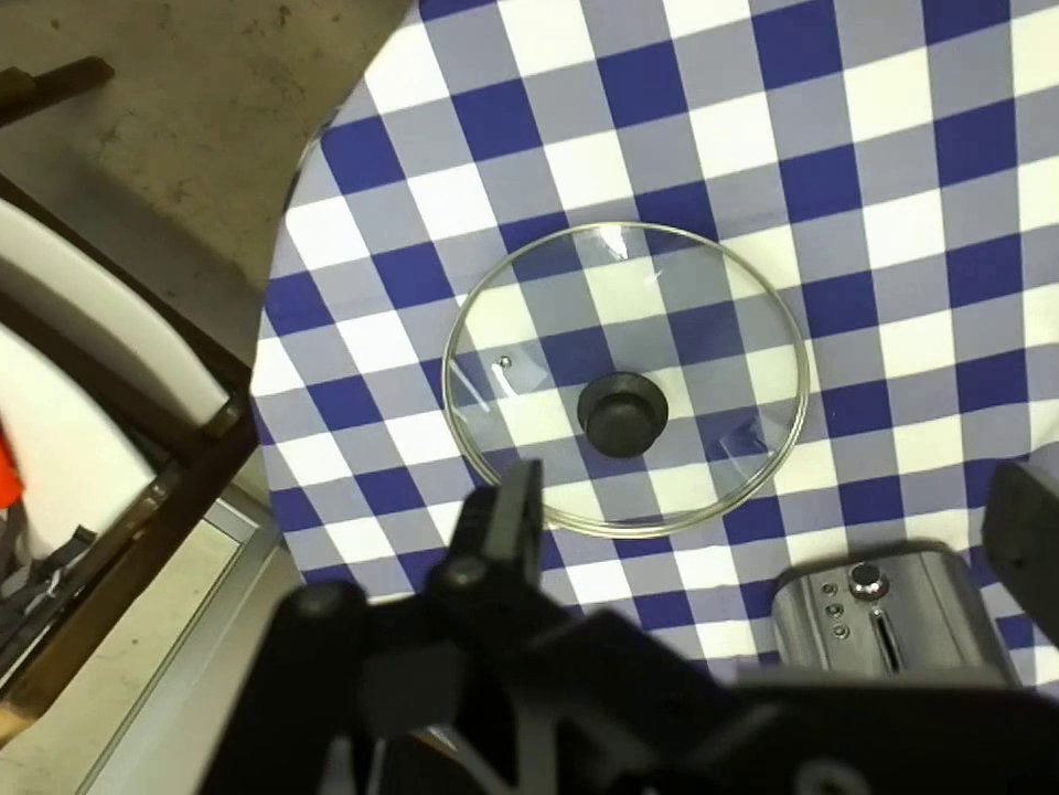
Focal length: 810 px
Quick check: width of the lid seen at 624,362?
Approximately 248 millimetres
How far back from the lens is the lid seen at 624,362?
Approximately 547 millimetres
